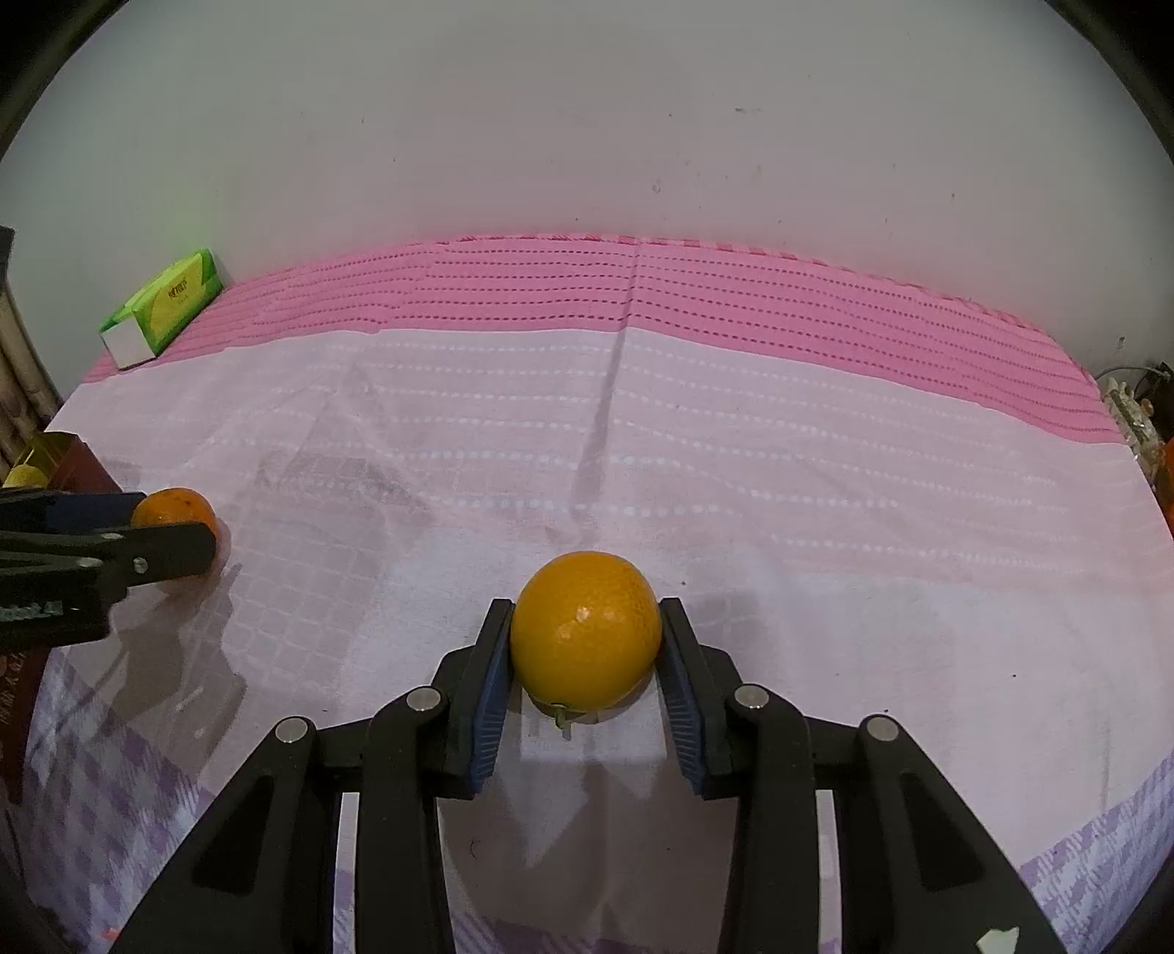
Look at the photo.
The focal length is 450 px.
A person stands opposite the camera, facing it. Is 'reach right from the yellow fruit seen at (x=585, y=630)' the right advice for getting the orange seen at (x=197, y=508)?
Yes
If the orange seen at (x=197, y=508) were pushed directly away from the yellow fruit seen at (x=585, y=630), would it move to the right or left in the image?
Left
